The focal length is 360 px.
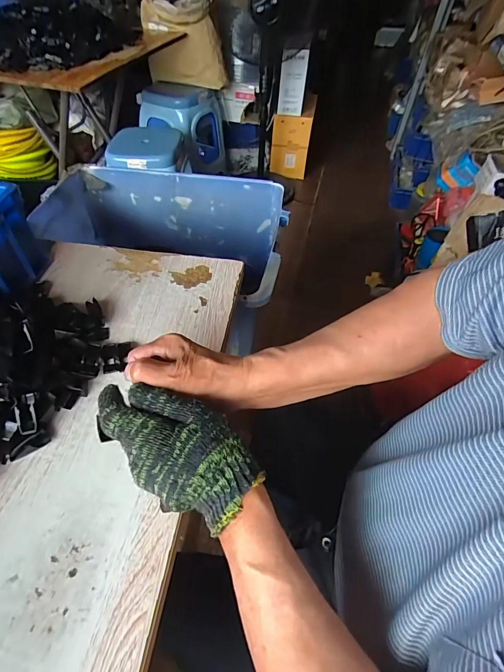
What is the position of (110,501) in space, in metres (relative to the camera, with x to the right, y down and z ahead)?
(-0.135, 0.155, 0.335)

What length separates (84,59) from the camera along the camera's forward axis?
1.160m

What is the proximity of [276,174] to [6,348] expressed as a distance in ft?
7.099

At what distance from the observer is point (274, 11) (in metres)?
1.332

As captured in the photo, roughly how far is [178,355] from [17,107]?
5.780ft

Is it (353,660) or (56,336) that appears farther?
(56,336)

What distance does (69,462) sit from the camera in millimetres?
354

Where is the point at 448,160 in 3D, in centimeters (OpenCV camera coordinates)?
(61.7, -56.0, 119.8)

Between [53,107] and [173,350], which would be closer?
[173,350]

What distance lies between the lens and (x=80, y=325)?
1.437 feet

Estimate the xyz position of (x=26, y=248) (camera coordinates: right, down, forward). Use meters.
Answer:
(-0.310, -0.119, 0.466)

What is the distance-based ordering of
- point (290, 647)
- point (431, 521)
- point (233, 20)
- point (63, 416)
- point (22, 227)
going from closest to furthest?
point (290, 647) → point (431, 521) → point (63, 416) → point (22, 227) → point (233, 20)

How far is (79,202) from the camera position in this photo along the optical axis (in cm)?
82.1

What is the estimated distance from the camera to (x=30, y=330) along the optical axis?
38.3 centimetres

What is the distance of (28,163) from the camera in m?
1.559

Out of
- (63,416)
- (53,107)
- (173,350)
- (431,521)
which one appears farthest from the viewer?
(53,107)

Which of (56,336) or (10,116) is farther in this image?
(10,116)

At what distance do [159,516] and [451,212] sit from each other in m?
1.110

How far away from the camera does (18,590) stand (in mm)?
290

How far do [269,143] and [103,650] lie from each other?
2226 mm

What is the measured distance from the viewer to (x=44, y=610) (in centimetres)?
28.3

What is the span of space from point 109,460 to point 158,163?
124.5cm

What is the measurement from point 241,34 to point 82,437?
5.540ft
